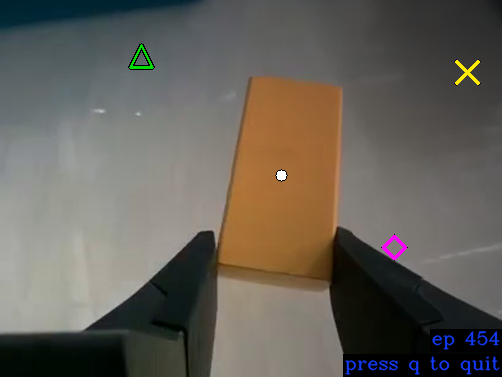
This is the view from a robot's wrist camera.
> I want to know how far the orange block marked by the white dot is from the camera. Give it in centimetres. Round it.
11
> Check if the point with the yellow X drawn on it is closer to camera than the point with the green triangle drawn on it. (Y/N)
N
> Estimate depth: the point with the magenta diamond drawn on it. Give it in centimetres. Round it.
17
